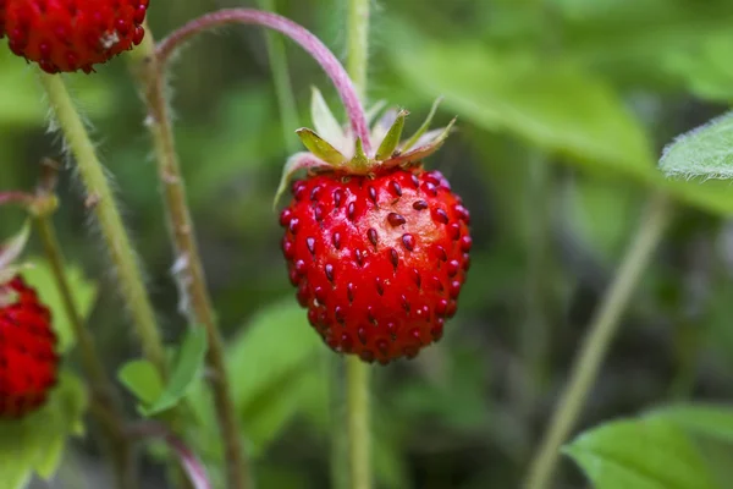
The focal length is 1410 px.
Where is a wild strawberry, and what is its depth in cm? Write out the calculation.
Location: (375, 242)
Endpoints: (317, 93), (392, 357)
Span in pixels = √((392 - 317)² + (357 - 93)²) = 274 px
Physical span ≈ 1.7 cm
Depth = focal length × physical span / span in pixels = 1410 × 1.7 / 274 = 8.7 cm
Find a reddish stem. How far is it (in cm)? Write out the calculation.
Location: (291, 33)
Endpoints: (196, 18), (362, 106)
Span in pixels = √((362 - 196)² + (106 - 18)²) = 188 px
Physical span ≈ 1.1 cm
Depth = focal length × physical span / span in pixels = 1410 × 1.1 / 188 = 8.3 cm
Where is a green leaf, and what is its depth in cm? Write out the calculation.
Location: (529, 100)
Endpoints: (395, 49), (651, 152)
Span in pixels = √((651 - 395)² + (152 - 49)²) = 276 px
Physical span ≈ 2.6 cm
Depth = focal length × physical span / span in pixels = 1410 × 2.6 / 276 = 13.3 cm
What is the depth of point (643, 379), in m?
0.157
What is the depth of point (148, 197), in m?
0.175
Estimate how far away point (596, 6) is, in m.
0.148
